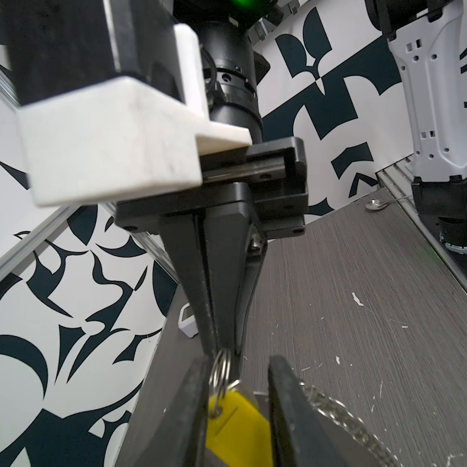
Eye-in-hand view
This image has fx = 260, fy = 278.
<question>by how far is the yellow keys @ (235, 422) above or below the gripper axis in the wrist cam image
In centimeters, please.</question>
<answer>Should be 3 cm down.</answer>
